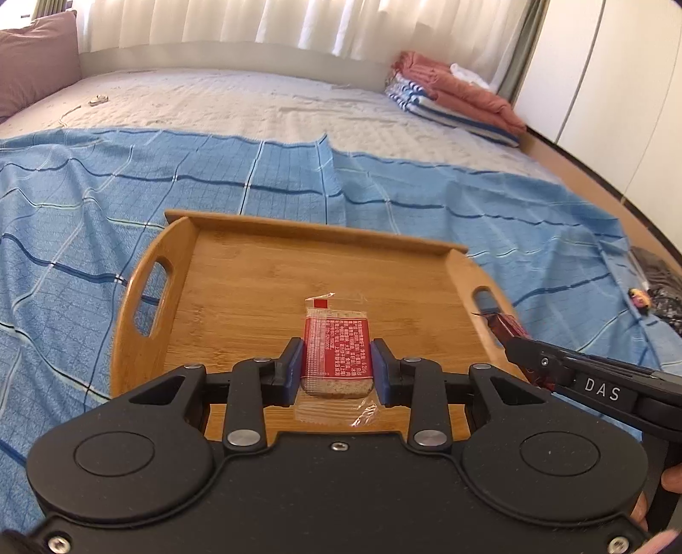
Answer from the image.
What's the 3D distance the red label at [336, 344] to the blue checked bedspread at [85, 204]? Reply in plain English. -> Measured point to point, the red label at [336, 344] and the blue checked bedspread at [85, 204] are 35.8 centimetres apart.
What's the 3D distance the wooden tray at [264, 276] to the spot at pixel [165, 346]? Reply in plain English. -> Measured point to point, the wooden tray at [264, 276] and the spot at pixel [165, 346] are 11.8 centimetres apart.
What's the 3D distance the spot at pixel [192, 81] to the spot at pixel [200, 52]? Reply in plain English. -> Measured point to point, the spot at pixel [192, 81] and the spot at pixel [200, 52] are 32.5 centimetres apart.
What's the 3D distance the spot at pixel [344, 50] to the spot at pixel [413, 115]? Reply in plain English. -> Measured point to point, the spot at pixel [344, 50] and the spot at pixel [413, 115] are 45.4 centimetres apart.
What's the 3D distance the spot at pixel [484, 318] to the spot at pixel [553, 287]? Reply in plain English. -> Measured point to point, the spot at pixel [484, 318] and the spot at pixel [553, 287] are 20.3 centimetres apart.
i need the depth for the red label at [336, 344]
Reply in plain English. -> From the lens, the red label at [336, 344] is about 14.8 centimetres away.
